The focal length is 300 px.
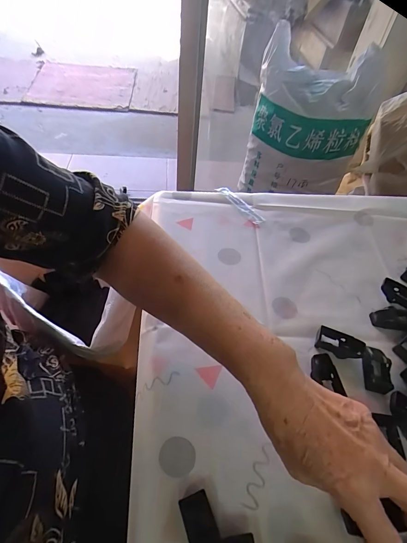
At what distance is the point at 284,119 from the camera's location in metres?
0.865

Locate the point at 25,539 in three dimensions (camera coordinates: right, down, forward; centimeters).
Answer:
(-14.0, 21.1, 24.0)

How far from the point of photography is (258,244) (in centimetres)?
44.5

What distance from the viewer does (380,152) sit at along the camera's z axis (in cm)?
94.0

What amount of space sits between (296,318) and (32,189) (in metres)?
0.305

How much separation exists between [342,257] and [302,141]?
1.815 ft

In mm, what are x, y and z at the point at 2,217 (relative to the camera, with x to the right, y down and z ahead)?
(-137, -37, 208)

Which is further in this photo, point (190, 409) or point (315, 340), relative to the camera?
point (315, 340)

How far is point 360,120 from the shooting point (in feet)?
2.717

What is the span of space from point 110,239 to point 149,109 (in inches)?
76.58

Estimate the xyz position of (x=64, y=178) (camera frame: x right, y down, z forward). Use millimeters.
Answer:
(-110, -73, 241)

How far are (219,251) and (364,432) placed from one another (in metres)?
0.271

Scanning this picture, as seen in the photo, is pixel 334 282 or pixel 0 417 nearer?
pixel 0 417

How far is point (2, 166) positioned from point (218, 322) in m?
0.190

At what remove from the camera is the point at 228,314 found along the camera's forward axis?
25.9cm

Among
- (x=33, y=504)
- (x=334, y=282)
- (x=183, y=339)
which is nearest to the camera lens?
(x=33, y=504)

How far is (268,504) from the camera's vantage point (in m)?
0.257

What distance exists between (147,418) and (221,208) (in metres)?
0.321

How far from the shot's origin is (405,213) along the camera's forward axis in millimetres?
510

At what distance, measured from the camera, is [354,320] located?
1.237ft

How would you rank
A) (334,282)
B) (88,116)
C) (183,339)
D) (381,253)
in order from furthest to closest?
(88,116) → (381,253) → (334,282) → (183,339)

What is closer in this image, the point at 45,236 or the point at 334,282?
the point at 45,236

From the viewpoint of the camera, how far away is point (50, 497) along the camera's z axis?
0.269 meters
